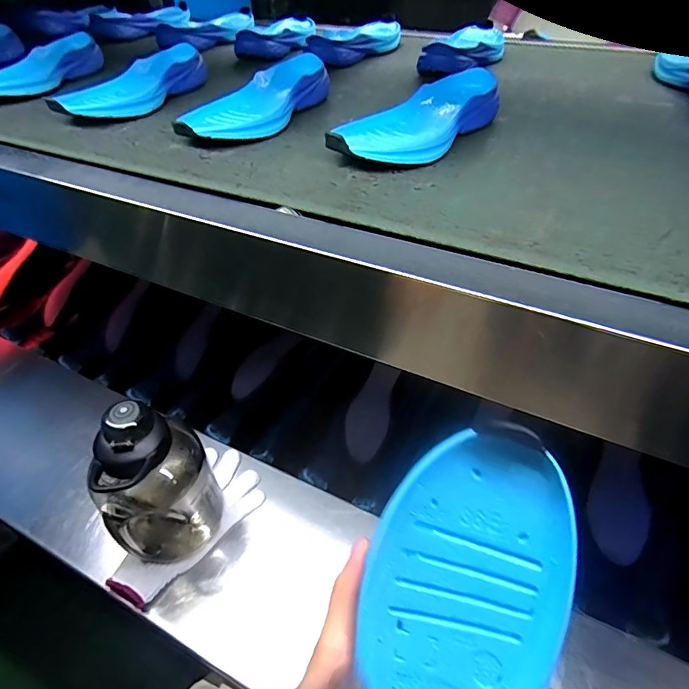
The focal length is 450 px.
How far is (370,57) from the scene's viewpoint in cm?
76.1

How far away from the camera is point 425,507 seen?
229 mm

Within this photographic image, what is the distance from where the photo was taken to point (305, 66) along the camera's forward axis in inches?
23.25

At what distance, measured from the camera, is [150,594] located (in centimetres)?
54.0

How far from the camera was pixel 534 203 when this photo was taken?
15.34 inches

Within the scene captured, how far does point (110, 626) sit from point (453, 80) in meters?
1.575

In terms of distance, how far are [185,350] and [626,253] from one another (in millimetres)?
762

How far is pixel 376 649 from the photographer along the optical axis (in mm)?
221

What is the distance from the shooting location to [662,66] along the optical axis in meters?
0.652

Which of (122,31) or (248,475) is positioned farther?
(122,31)

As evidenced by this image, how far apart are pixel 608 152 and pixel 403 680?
19.73 inches

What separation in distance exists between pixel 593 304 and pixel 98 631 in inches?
61.03

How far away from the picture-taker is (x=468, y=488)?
0.226 m

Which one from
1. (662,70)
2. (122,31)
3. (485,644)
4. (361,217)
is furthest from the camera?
(122,31)

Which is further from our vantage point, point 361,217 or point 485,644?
point 361,217

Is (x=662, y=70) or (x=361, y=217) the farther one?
(x=662, y=70)

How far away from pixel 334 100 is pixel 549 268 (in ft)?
1.387

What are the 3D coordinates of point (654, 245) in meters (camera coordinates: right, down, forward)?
(0.234, -0.074, 0.338)

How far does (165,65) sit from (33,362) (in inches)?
23.75

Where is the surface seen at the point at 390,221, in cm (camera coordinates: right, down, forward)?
(3.9, -10.4, 38.0)

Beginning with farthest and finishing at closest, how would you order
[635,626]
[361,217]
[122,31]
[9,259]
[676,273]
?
1. [9,259]
2. [122,31]
3. [635,626]
4. [361,217]
5. [676,273]

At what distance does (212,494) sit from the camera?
598mm

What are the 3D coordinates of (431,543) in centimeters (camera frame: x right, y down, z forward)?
(4.5, 10.1, 22.9)
